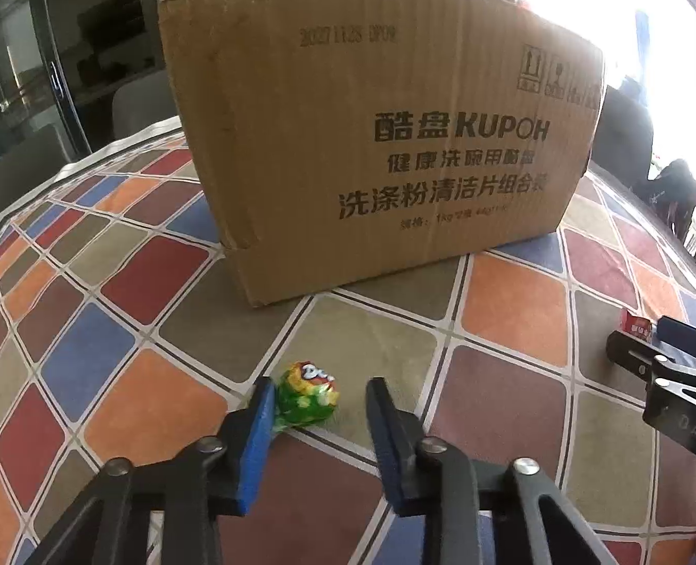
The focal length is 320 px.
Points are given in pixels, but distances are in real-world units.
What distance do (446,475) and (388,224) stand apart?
0.367ft

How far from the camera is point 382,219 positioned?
14.4 centimetres

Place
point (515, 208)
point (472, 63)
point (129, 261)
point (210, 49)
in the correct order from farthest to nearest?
1. point (129, 261)
2. point (515, 208)
3. point (472, 63)
4. point (210, 49)

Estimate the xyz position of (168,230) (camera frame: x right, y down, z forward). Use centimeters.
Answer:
(-14.2, -4.4, 22.1)

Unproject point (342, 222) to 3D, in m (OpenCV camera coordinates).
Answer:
(-0.002, -0.026, 0.138)

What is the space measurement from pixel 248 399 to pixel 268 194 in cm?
8.9

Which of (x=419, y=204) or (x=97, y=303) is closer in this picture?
(x=419, y=204)

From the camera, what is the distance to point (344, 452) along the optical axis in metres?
0.12

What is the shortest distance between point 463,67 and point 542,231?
0.485 feet

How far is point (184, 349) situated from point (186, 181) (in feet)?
0.67

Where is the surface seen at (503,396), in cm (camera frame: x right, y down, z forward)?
(7.4, 5.2, 12.9)

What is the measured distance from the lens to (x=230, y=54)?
0.240 feet

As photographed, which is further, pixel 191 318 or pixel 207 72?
pixel 191 318

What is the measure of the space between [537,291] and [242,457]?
18.2 centimetres

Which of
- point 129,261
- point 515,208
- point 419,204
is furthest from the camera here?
point 129,261

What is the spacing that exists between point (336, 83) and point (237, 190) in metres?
0.05

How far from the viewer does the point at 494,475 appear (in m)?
0.07

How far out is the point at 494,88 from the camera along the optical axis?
10.7 centimetres

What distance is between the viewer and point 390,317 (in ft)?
0.53

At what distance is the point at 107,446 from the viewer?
0.11 meters

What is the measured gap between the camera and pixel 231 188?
0.352 feet

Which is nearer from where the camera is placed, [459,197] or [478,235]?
[459,197]

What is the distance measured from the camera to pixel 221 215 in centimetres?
11.5
